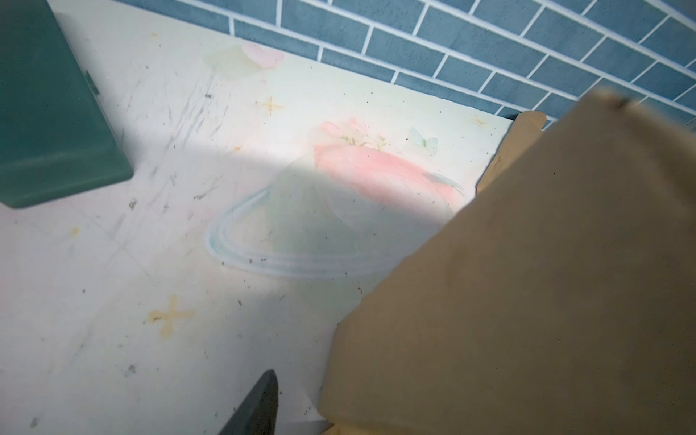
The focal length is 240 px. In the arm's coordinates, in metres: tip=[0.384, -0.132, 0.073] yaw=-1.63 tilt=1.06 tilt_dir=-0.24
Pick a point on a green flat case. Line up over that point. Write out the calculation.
Green flat case: pixel (49, 105)
Going straight down, the gripper lands at: (301, 388)
Offset right in the image: about -0.185 m
Offset up in the image: about 0.154 m
Image right, in the arm's axes = (cos(yaw), sin(yaw)) = (cos(-1.63), sin(-1.63)) = (-0.059, -0.998)
Image up, in the arm's axes = (-sin(yaw), cos(yaw)) = (0.998, -0.059)
Move = offset right * image right + offset up * image up = -0.185 * (-0.059, -0.998) + 0.154 * (0.998, -0.059) = (0.165, 0.176) m
New position = tip + move = (0.384, -0.132) + (0.165, 0.176) = (0.549, 0.044) m
Distance to move = sqrt(0.165^2 + 0.176^2) = 0.241 m
Lined up already (within 0.02 m)? 0.241 >= 0.02, so no
